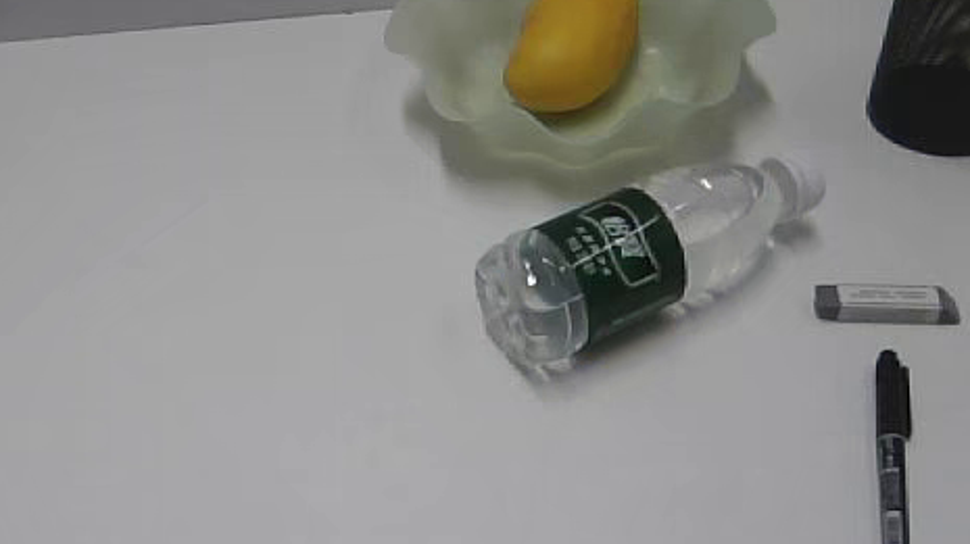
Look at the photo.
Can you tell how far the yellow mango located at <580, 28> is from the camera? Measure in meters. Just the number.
0.560
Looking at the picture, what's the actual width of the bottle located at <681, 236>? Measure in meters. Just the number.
0.054
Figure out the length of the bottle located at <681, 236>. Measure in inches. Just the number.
7.2
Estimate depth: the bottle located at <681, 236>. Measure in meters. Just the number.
0.448
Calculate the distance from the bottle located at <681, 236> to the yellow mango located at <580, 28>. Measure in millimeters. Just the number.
176
